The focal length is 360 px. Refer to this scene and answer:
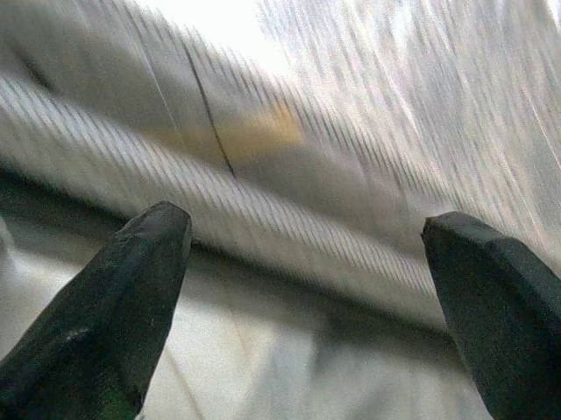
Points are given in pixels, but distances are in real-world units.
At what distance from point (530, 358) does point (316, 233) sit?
0.198 metres

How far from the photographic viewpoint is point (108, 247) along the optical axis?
0.071 m

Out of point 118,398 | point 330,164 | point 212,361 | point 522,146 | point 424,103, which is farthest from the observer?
point 212,361

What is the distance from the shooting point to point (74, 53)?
0.521 ft

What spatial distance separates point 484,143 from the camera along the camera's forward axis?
28.2 centimetres

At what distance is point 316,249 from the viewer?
0.281 metres

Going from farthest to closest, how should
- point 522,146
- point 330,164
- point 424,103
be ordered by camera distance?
point 522,146, point 424,103, point 330,164

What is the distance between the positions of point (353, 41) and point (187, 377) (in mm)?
527

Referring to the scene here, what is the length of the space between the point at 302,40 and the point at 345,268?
186 millimetres

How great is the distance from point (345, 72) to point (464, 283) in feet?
0.539

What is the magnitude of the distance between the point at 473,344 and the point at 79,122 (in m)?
0.201

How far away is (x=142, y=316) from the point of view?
2.68 inches

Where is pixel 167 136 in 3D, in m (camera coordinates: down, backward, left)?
(-0.039, -0.193, 0.062)

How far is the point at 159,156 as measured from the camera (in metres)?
0.204

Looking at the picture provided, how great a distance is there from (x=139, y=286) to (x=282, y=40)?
0.166m

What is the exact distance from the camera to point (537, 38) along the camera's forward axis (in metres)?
0.396

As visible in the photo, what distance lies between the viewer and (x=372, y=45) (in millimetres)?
235

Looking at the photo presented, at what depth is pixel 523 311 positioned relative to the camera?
6.2 centimetres

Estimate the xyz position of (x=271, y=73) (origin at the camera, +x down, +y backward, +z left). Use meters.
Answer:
(-0.069, -0.181, 0.005)

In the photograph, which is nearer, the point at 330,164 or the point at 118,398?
the point at 118,398

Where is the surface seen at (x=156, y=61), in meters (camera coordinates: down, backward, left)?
(-0.067, -0.162, 0.057)

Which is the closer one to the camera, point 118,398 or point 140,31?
point 118,398

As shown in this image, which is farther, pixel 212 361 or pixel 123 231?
pixel 212 361
